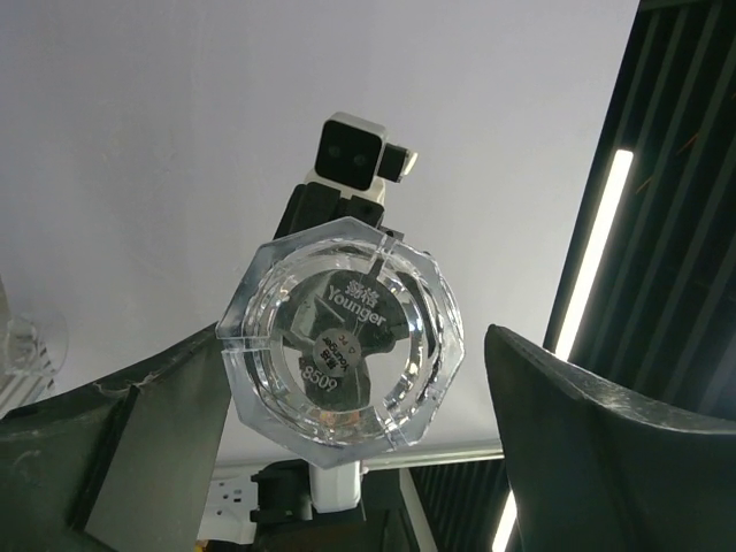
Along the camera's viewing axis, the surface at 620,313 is 83 inches out.
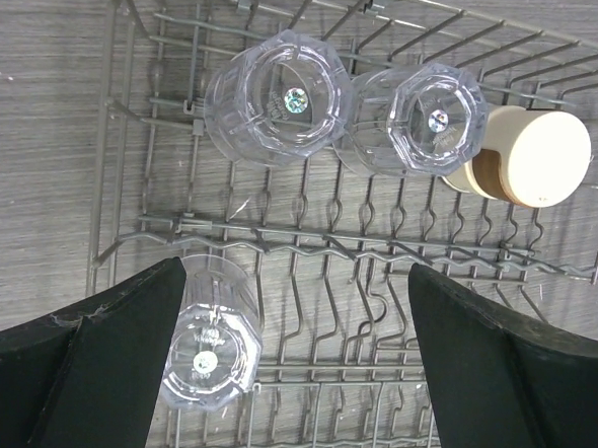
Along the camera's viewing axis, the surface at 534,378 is 3 inches out.
